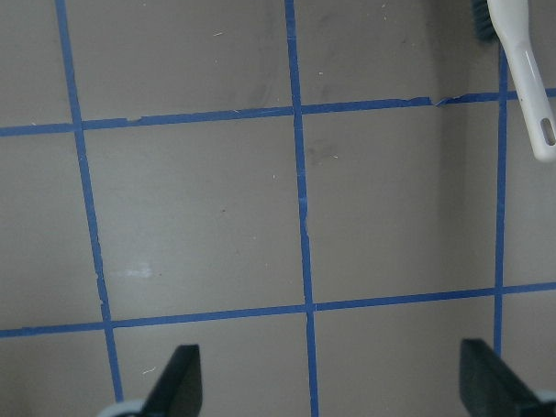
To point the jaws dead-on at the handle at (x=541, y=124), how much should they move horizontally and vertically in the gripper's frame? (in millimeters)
The gripper should go 225 millimetres right and 103 millimetres up.
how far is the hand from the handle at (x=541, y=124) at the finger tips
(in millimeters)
About 365 millimetres straight-line.
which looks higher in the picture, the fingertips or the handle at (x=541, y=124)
The handle at (x=541, y=124) is higher in the picture.
